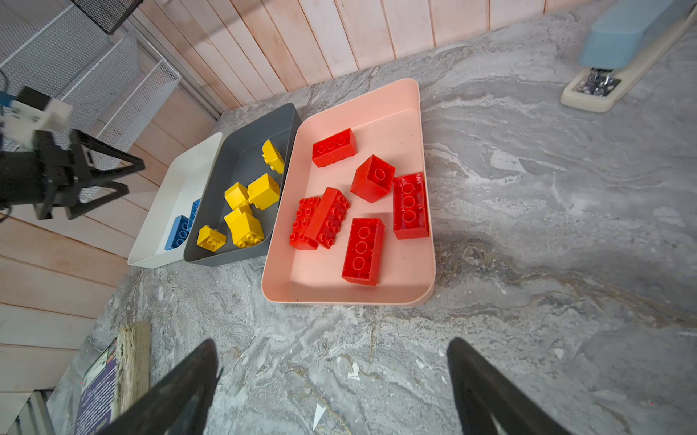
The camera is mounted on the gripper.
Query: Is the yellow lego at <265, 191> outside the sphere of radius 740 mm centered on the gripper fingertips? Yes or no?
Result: No.
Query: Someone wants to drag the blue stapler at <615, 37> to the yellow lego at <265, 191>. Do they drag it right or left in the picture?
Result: Left.
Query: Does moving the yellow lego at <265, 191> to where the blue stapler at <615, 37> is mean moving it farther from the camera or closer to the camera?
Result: Closer.
